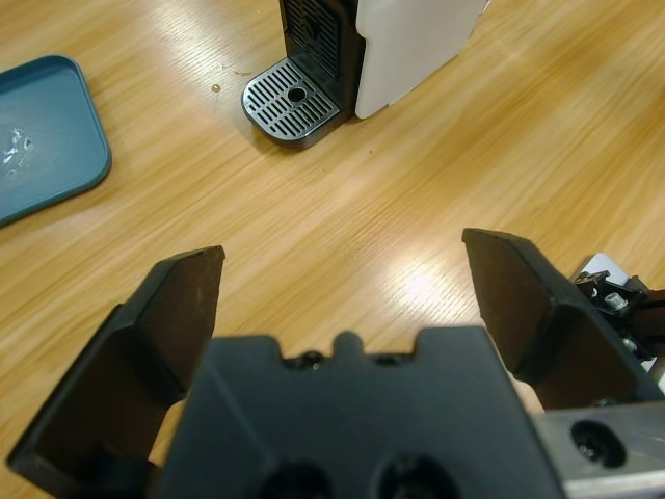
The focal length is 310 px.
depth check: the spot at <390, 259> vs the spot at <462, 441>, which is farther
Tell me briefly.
Probably the spot at <390, 259>.
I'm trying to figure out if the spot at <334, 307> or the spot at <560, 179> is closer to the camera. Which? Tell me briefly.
Looks like the spot at <334, 307>.
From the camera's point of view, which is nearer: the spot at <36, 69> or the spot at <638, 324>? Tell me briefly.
Going with the spot at <638, 324>.
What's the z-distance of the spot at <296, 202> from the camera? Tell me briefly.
Approximately 311 mm.
